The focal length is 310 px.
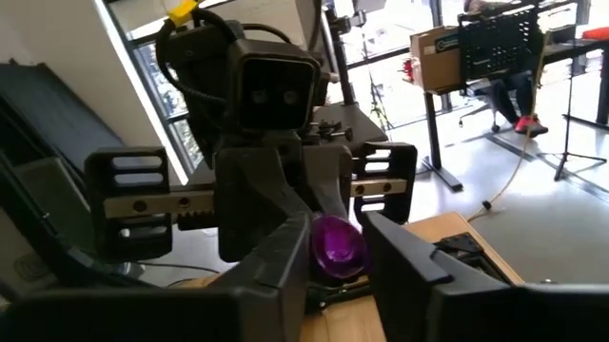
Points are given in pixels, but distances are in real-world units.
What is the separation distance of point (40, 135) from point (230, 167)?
9.681 feet

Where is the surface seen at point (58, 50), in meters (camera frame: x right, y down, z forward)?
(-2.404, -1.148, 2.914)

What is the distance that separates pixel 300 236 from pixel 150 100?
3.772m

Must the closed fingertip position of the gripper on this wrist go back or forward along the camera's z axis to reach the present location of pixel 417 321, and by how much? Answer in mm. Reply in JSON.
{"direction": "back", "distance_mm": 44}

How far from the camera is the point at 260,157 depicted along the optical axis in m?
0.154

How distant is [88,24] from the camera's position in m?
2.874

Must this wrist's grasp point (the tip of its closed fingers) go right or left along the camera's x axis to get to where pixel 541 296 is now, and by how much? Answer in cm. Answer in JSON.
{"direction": "right", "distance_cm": 1.6}

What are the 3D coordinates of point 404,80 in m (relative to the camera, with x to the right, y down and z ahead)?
(0.796, -0.769, 2.606)

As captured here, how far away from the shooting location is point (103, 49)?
2.968 meters

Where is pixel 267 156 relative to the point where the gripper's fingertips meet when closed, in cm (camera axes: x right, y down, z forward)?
(-3.2, -2.6, 4.7)

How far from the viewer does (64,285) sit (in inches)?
21.03

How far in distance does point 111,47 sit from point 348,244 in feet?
12.057

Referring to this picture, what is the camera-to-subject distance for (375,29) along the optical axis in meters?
3.436

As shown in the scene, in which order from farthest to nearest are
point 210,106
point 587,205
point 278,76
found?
point 587,205 → point 210,106 → point 278,76

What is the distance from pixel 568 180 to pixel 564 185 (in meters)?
0.078

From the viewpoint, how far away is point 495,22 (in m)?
1.843

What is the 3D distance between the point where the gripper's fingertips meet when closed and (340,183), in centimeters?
6.4

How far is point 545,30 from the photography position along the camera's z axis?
188.4cm

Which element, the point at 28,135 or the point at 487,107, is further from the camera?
the point at 487,107

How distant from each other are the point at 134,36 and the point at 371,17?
2.539 metres

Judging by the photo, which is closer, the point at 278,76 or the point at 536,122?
the point at 278,76

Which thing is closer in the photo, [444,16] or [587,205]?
[587,205]

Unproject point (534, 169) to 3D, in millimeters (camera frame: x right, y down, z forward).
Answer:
(1665, -12, 2281)

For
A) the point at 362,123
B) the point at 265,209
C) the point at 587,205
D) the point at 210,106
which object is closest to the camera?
the point at 265,209

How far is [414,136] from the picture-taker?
3.300m

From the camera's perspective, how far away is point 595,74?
316.6 cm

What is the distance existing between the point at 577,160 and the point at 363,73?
7.116 feet
